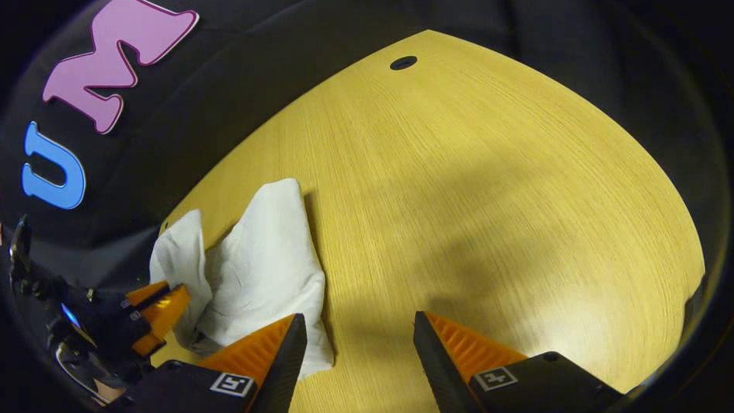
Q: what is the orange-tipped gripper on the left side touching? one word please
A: cloth
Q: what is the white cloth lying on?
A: on the wooden table
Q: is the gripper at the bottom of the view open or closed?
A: it's open
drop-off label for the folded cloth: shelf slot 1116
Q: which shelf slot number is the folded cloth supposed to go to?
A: the folded cloth should go to shelf slot 1116.
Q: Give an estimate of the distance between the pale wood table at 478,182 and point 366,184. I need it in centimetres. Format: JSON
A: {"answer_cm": 13.0}
